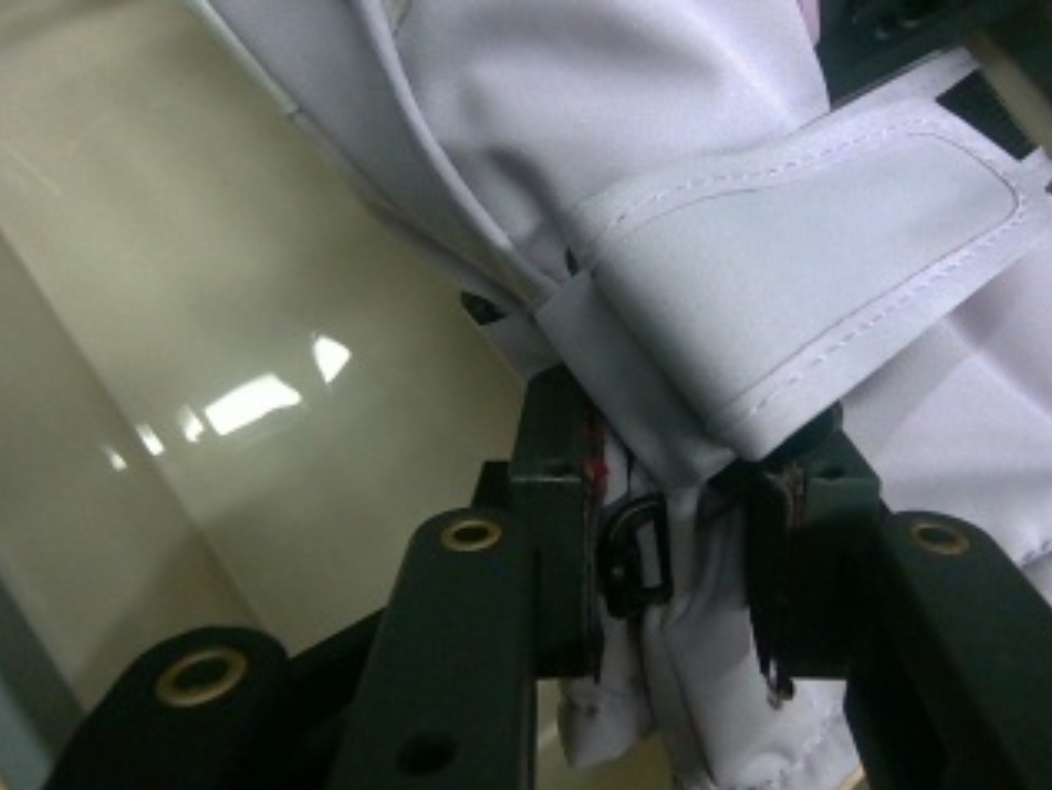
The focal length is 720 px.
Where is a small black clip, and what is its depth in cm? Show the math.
Pixel: (632, 595)
Edges: (629, 504), (638, 613)
Span in the image = sqrt((638 - 629)**2 + (613 - 504)**2) = 109 px
Physical span ~ 1.4 cm
Distance from the camera = focal length * physical span / span in the image = 720 * 1.4 / 109 = 9.2 cm
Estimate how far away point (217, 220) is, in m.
0.177
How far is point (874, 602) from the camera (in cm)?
7.0
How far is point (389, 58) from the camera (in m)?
0.089
